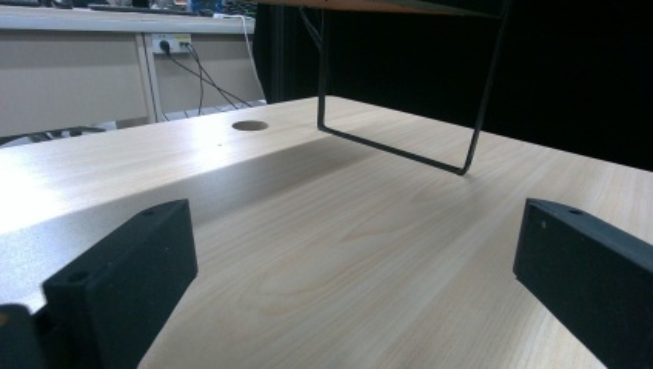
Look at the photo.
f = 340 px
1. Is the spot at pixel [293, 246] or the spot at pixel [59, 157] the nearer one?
the spot at pixel [293, 246]
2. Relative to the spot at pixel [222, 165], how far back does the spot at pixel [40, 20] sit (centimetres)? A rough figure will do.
77 cm
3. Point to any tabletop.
[324, 231]
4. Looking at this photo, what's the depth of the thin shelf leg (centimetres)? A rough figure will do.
40 cm
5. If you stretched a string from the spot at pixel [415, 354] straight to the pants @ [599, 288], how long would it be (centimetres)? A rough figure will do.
The camera can't see the pants from here.
